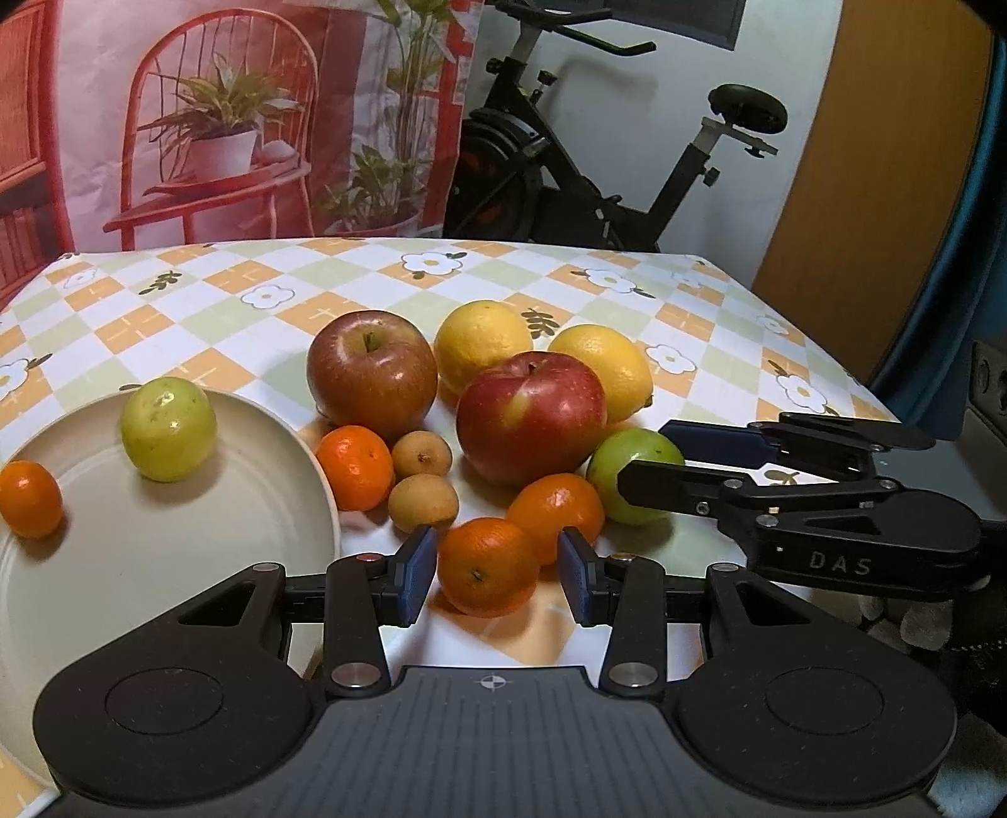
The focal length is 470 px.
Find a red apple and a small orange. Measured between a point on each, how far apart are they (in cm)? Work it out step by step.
Red apple: pixel (533, 413), depth: about 19.1 cm
Small orange: pixel (354, 458), depth: about 18.7 cm
Gap in the image plane: about 7.5 cm
Depth gap = 19.1 - 18.7 = 0.4 cm
Distance = sqrt(gap in the image plane^2 + depth gap^2) = sqrt(7.5^2 + 0.4^2) = 7.5 cm
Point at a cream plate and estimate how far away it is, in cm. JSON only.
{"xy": [138, 546], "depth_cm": 15.5}
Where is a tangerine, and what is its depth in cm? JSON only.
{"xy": [488, 566], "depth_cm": 14.9}
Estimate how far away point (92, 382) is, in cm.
22.4
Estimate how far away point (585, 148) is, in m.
1.326
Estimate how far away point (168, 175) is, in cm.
57.5
